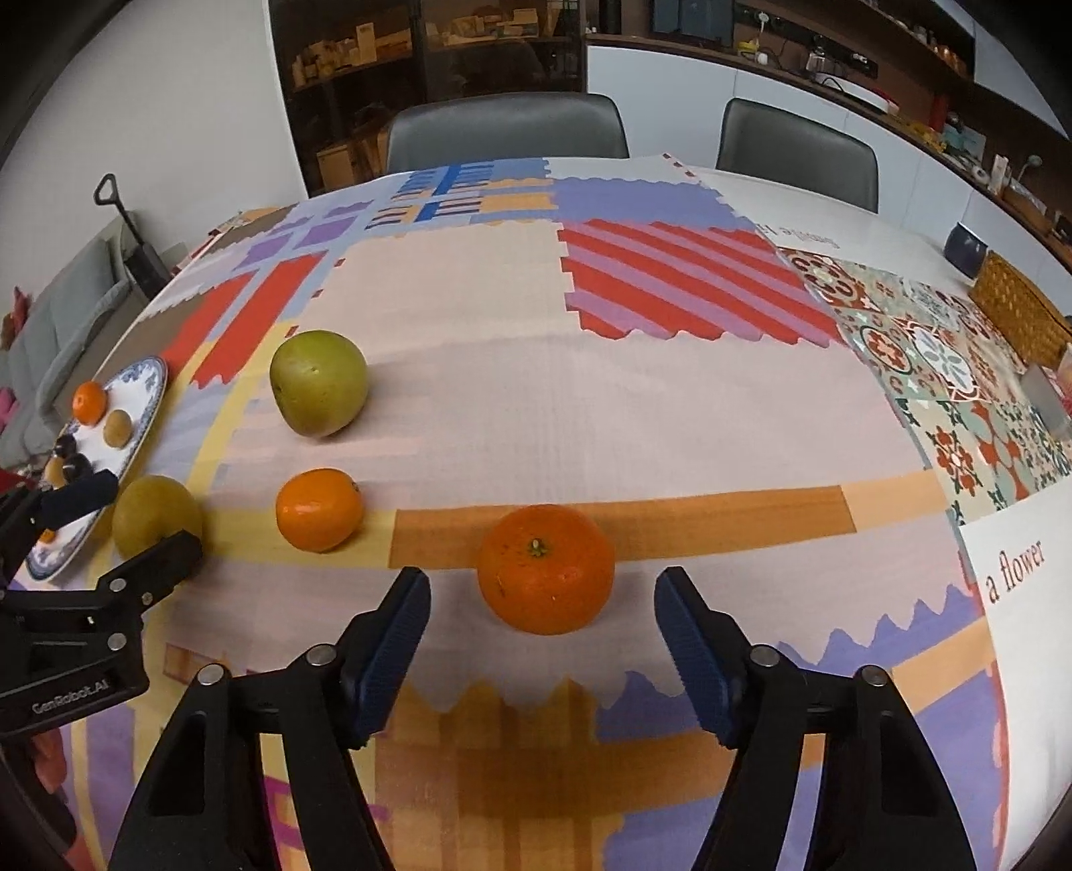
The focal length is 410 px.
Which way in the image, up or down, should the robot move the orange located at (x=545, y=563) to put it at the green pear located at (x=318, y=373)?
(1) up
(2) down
1
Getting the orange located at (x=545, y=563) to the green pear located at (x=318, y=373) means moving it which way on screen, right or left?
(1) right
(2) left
2
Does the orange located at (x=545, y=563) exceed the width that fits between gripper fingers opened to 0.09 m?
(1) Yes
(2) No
2
